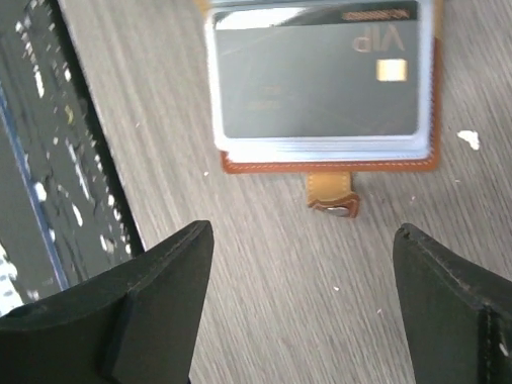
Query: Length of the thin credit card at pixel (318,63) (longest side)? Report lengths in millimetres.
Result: It measures roughly 86 millimetres.
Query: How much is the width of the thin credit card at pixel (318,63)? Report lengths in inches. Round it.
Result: About 2 inches.
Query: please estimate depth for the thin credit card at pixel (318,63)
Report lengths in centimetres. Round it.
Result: About 19 centimetres.
